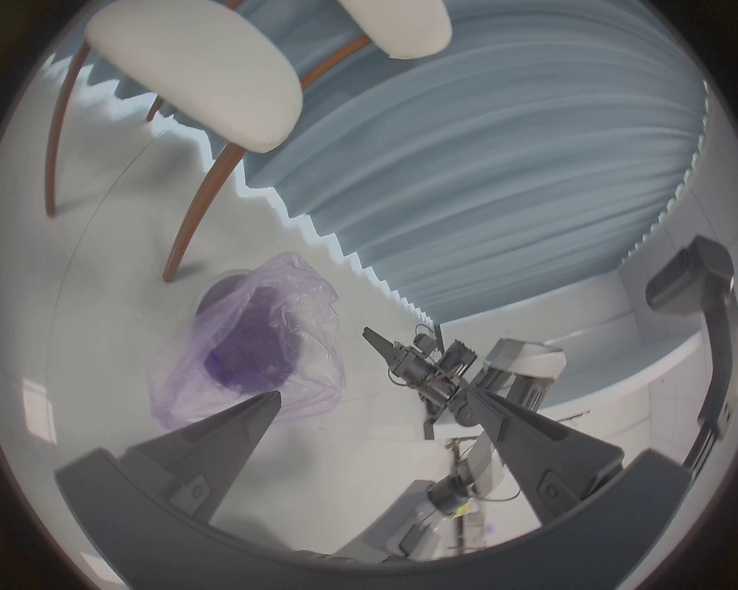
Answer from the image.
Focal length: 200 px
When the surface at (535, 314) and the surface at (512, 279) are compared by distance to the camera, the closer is the surface at (512, 279).
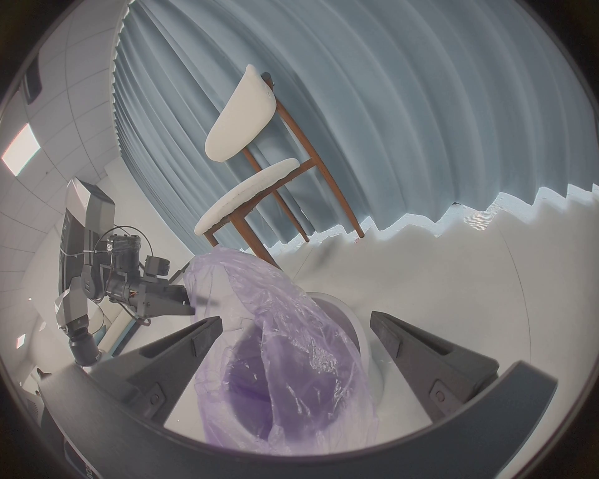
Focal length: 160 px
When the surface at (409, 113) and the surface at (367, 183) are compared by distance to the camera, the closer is the surface at (409, 113).
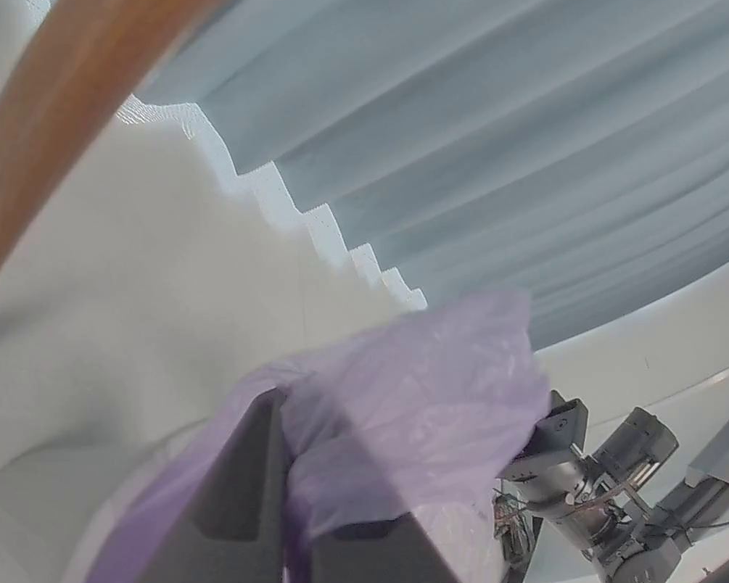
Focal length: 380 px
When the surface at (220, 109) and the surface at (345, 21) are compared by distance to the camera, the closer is the surface at (345, 21).
